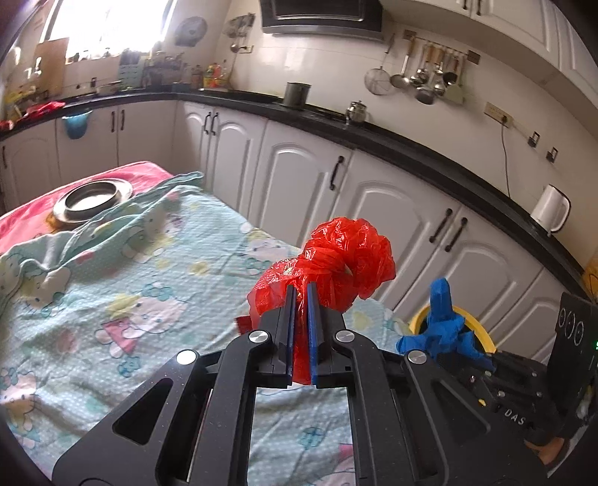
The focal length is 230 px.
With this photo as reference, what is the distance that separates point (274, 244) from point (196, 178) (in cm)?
27.8

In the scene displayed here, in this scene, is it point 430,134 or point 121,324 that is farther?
point 430,134

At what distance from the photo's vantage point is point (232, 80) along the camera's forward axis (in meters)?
1.557

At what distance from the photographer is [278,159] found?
0.903 m

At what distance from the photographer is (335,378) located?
66 mm

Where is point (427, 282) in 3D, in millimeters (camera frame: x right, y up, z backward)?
(455, -155, -713)

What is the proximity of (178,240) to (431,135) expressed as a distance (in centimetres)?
122.4

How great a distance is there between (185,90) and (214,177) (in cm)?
78.3

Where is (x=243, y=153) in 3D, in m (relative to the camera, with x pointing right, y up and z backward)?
(-0.259, 0.397, -1.006)

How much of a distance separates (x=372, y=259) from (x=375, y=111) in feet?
4.122

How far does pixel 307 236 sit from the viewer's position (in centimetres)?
96.0

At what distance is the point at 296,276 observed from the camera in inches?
5.02

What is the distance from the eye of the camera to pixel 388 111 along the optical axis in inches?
41.68

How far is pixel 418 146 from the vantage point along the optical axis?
103.0 centimetres

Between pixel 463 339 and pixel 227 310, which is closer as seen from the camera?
pixel 463 339

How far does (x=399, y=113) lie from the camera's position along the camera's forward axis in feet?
3.369

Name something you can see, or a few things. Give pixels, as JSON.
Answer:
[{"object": "black counter", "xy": [411, 146]}, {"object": "wall rail", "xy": [441, 47]}]

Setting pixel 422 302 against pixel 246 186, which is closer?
pixel 422 302
